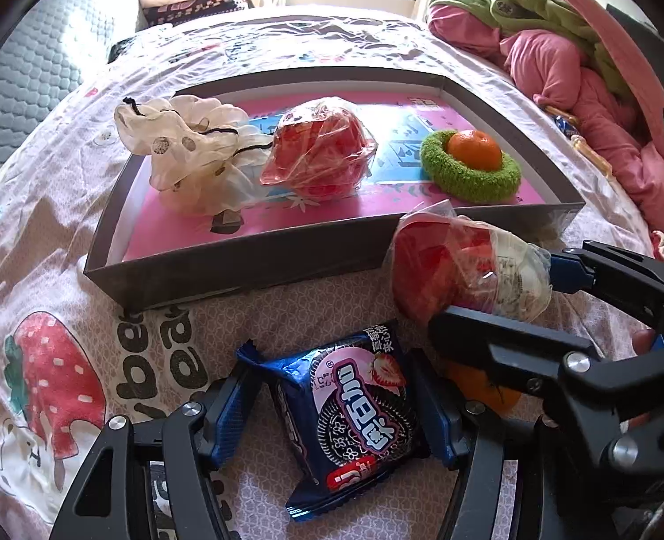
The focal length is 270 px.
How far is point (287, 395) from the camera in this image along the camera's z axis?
0.086 m

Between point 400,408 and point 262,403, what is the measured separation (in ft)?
0.177

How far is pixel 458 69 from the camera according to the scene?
387 millimetres

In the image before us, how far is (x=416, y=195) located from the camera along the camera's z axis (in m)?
0.156

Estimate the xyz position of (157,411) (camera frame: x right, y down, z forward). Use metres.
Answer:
(-0.077, 0.061, 0.090)

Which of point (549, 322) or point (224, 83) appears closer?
point (549, 322)

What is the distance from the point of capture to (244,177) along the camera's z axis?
13.5 cm

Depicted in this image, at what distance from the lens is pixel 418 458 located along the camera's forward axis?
8.7cm

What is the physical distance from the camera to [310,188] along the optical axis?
11.8cm

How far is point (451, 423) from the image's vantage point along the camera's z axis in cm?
6.5

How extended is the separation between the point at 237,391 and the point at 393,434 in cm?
5.7

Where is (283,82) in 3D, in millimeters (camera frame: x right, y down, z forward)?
(-50, -194, 231)

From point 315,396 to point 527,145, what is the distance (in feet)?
0.817

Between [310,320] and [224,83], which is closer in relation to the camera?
[310,320]

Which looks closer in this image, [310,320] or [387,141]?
[310,320]

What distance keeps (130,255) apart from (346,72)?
0.264m

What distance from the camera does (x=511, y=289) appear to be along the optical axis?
0.267 ft

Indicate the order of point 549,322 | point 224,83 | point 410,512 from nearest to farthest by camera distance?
point 410,512
point 549,322
point 224,83

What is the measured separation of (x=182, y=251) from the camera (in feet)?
0.299

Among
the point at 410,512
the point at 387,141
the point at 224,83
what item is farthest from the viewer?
the point at 224,83

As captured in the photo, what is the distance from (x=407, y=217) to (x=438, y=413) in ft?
0.215

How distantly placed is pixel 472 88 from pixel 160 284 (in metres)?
0.463

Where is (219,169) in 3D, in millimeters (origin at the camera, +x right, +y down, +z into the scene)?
(-59, -54, 130)
